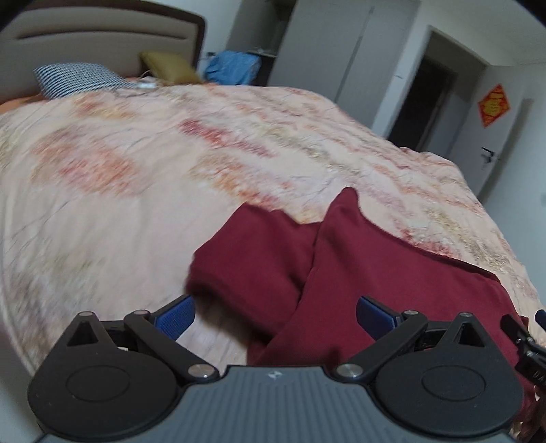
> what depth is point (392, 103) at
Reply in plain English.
Seen from the camera, point (392, 103) lies at a depth of 2290 mm.
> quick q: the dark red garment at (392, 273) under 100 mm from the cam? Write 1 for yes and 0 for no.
0
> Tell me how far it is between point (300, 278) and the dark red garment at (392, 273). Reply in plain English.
The 3D distance between point (300, 278) and the dark red garment at (392, 273) comes to 136 mm.
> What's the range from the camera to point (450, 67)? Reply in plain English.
The depth of point (450, 67) is 2521 mm.
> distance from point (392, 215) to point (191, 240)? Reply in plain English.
The distance separating point (392, 215) and point (191, 240) is roughly 397 mm.
